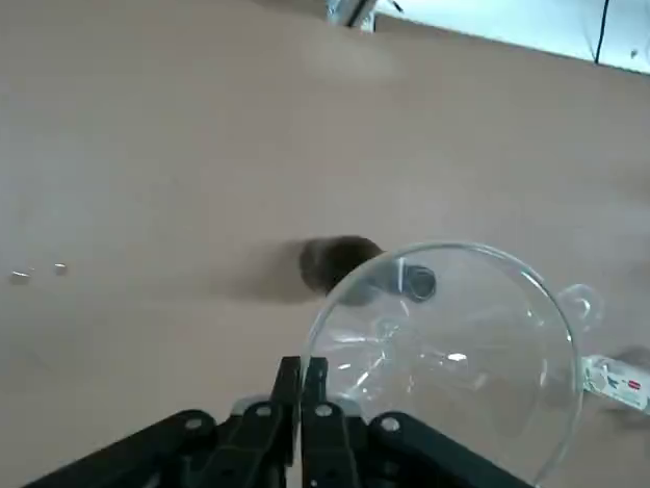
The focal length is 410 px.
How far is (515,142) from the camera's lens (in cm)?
69.1

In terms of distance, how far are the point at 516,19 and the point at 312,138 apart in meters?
0.426

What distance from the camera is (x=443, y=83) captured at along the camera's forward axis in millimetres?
657

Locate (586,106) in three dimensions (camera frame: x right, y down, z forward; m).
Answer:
(0.475, -0.250, 0.728)

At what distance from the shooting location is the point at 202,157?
564mm

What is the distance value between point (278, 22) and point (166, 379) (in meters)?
0.533

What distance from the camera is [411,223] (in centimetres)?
64.2

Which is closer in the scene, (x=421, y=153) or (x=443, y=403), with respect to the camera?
(x=443, y=403)

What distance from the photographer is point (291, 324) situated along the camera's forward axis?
1.953 feet

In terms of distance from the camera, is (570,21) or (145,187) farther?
(570,21)

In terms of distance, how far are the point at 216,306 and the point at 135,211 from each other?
16.9 centimetres

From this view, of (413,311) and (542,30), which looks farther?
(542,30)

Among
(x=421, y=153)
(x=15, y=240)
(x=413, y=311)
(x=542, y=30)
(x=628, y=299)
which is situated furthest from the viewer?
(x=628, y=299)

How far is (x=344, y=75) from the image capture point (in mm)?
615

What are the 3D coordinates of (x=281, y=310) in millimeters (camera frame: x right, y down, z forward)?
(-64, 98, 591)

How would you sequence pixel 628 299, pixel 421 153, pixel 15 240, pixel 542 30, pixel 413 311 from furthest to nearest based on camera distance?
pixel 628 299 > pixel 542 30 > pixel 421 153 > pixel 15 240 > pixel 413 311

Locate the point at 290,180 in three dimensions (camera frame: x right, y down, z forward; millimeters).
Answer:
(-50, -93, 595)

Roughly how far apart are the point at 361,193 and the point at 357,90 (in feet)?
0.519

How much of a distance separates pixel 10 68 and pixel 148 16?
0.596ft

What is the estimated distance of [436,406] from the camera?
18.3 cm

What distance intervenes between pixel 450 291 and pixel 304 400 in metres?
0.096

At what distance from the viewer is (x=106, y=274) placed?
533 millimetres

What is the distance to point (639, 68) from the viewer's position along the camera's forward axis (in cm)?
75.8
